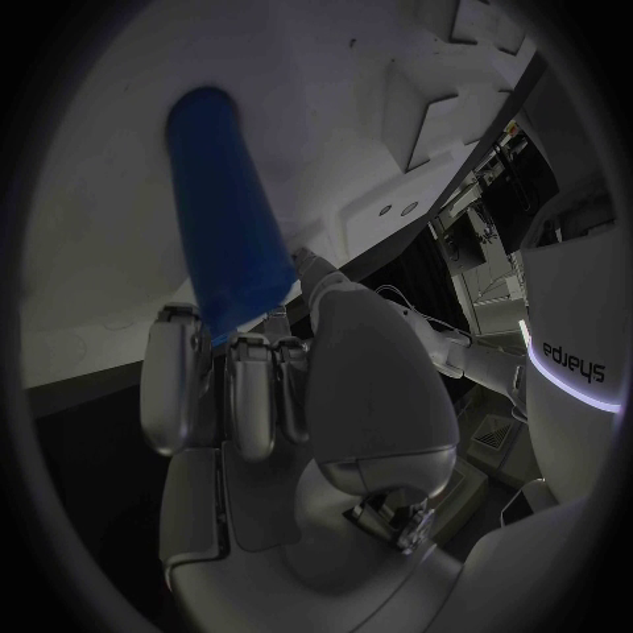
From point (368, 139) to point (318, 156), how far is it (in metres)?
0.029

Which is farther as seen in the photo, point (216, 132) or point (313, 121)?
point (313, 121)

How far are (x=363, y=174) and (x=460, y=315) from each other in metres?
1.493

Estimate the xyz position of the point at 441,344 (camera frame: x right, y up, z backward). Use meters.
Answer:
(0.370, -0.067, -0.426)

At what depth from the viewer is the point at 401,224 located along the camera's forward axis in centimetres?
21.9

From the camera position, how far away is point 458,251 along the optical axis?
1.140m

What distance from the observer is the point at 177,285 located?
3.65 inches

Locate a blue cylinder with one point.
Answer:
[224, 218]

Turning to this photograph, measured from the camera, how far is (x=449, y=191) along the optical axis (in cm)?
21.0

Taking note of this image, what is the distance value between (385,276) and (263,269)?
1450 millimetres

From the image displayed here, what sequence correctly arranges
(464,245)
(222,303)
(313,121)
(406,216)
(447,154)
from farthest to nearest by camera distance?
(464,245) → (406,216) → (447,154) → (313,121) → (222,303)

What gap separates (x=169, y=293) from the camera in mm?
92

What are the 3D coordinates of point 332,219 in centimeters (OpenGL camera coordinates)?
(1.7, 6.1, -13.2)

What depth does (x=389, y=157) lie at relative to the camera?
0.089 meters

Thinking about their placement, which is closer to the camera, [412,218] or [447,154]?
[447,154]

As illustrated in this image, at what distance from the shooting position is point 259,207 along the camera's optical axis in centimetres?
2.2

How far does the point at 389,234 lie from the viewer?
0.243 m

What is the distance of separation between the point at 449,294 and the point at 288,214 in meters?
1.505
